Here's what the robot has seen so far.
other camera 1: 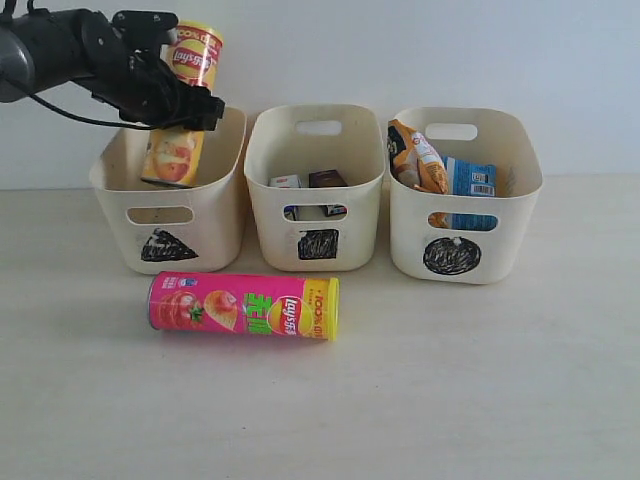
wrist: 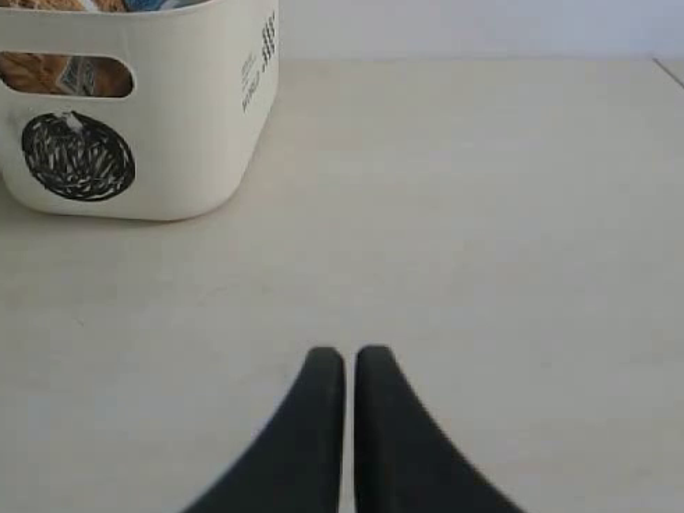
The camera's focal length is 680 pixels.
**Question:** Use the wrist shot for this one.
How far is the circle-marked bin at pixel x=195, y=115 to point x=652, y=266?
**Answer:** 0.290 m.

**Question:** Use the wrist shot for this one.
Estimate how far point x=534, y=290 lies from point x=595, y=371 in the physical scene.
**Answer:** 0.064 m.

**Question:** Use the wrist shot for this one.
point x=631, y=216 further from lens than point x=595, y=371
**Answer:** Yes.

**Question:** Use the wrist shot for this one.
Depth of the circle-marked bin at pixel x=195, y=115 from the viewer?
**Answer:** 0.403 m.

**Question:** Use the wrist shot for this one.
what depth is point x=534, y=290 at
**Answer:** 0.400 m.

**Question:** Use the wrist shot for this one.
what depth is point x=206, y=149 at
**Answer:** 0.425 m.

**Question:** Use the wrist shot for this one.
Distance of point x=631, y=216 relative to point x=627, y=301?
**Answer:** 0.091 m.

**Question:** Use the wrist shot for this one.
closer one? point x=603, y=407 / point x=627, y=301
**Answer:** Point x=603, y=407.

